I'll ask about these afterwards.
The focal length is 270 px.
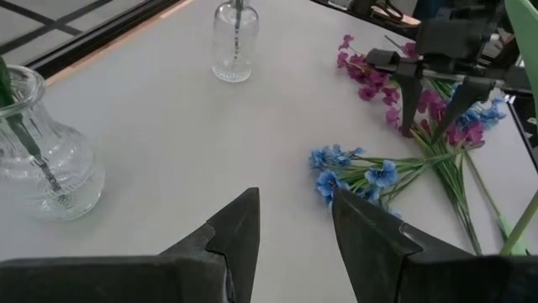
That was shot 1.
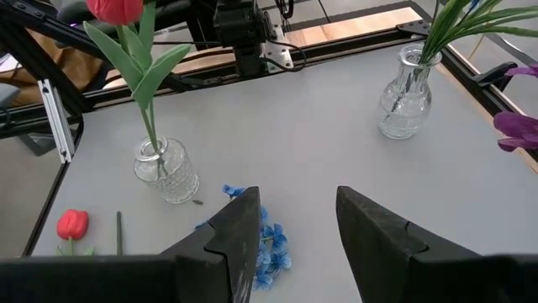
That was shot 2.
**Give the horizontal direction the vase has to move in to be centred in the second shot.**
left

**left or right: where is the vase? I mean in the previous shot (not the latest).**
left

